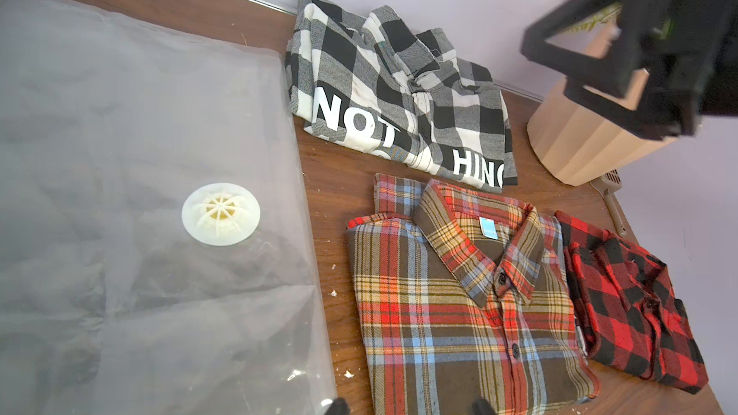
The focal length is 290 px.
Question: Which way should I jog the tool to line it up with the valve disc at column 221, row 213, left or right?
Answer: Left

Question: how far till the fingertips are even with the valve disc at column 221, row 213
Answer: 15.6 cm

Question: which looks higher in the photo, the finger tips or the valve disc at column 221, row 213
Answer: The valve disc at column 221, row 213

